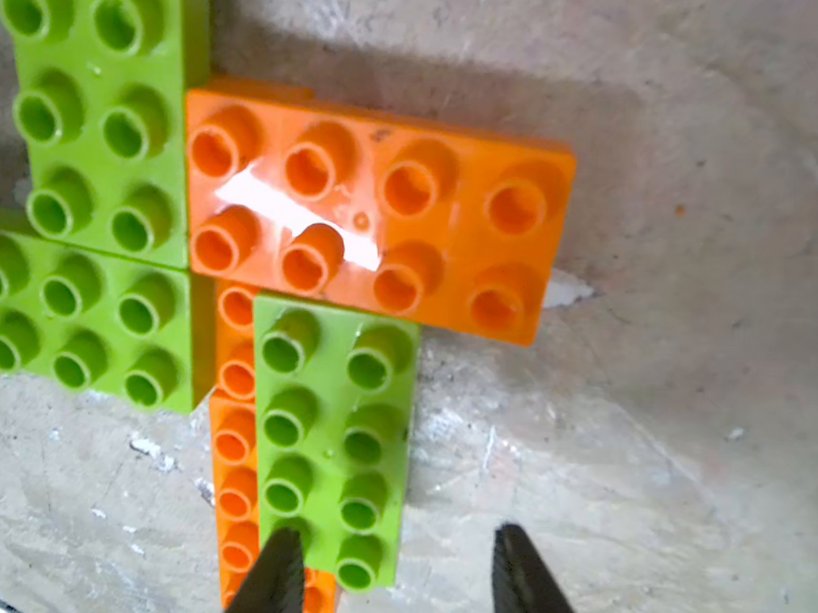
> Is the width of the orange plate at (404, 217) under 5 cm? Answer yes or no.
yes
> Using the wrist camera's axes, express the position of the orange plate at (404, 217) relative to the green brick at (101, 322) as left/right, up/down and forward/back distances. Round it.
6 cm right / 2 cm up / 2 cm back
